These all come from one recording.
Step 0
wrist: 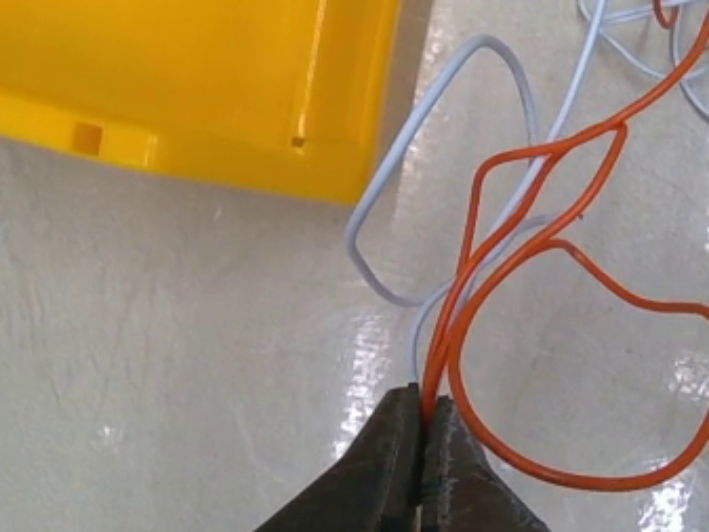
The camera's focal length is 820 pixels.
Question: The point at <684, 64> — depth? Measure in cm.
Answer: about 23.7 cm

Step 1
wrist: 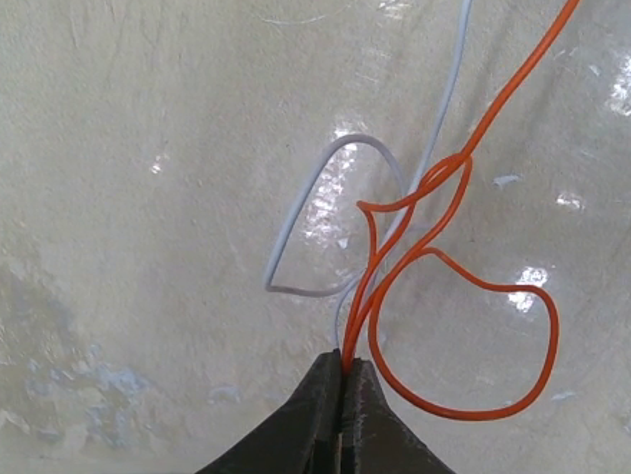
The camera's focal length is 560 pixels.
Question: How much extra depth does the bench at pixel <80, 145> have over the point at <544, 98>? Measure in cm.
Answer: about 4.4 cm

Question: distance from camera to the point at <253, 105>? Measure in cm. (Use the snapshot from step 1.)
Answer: about 19.3 cm

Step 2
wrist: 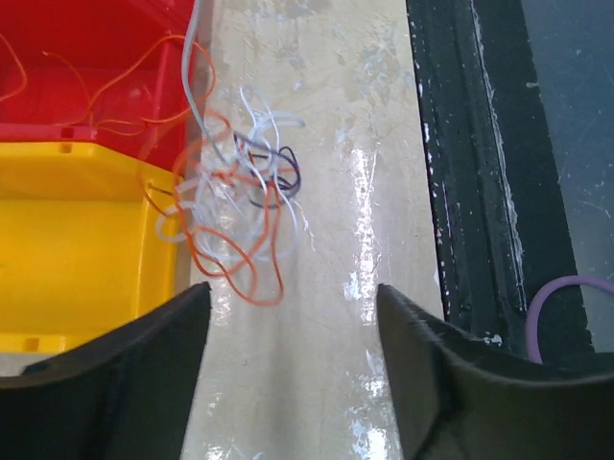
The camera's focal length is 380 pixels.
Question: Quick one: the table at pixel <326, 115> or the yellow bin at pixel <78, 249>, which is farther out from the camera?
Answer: the table

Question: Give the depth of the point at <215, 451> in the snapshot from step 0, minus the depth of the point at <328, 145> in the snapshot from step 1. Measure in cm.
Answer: 8.8 cm

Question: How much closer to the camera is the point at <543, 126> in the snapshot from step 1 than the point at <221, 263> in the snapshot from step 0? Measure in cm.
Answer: 10.4 cm

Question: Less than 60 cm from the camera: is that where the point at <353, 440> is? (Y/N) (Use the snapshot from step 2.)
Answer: Y

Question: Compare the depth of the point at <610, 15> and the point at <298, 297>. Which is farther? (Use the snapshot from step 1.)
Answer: the point at <298, 297>

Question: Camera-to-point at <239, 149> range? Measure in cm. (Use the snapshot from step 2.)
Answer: about 31.3 cm

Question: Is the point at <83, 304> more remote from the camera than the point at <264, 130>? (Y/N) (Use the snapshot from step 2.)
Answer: N

